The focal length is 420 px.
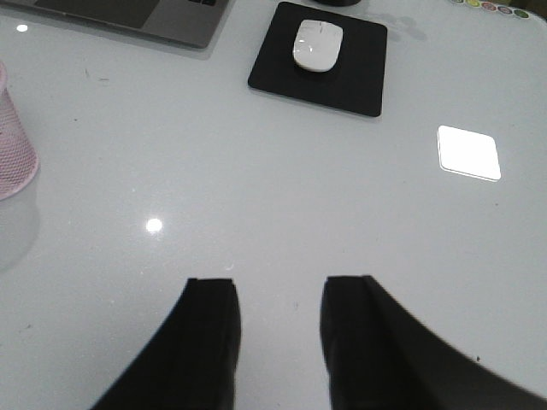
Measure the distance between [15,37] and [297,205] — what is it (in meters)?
0.39

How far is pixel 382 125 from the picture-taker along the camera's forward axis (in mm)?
493

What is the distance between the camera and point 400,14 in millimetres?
652

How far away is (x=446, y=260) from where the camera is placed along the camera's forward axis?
39.2cm

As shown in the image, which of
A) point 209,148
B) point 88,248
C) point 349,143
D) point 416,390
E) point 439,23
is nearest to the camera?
point 416,390

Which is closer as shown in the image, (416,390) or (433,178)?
(416,390)

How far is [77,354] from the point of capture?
11.87 inches

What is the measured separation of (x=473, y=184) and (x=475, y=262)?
10.0cm

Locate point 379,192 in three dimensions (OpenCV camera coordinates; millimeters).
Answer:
(111, -3, 430)

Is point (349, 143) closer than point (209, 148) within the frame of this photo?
No

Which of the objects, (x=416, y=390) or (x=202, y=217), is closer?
(x=416, y=390)

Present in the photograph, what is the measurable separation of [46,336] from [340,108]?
1.220ft

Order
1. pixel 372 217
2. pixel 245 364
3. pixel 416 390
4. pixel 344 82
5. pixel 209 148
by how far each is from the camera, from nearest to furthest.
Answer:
pixel 416 390 → pixel 245 364 → pixel 372 217 → pixel 209 148 → pixel 344 82

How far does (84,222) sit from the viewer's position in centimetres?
36.5

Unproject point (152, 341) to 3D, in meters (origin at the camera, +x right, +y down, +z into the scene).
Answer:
(-0.024, 0.029, 0.084)

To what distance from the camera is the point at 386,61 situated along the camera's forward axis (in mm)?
572

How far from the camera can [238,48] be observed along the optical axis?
1.795 ft

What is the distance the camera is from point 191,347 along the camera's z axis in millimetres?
82

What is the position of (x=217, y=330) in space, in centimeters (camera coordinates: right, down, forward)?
(-1.1, 2.8, 8.7)

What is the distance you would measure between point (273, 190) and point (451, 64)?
1.151ft

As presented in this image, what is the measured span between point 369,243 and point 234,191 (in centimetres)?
13.6

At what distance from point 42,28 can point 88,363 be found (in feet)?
1.36

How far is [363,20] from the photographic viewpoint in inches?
24.52
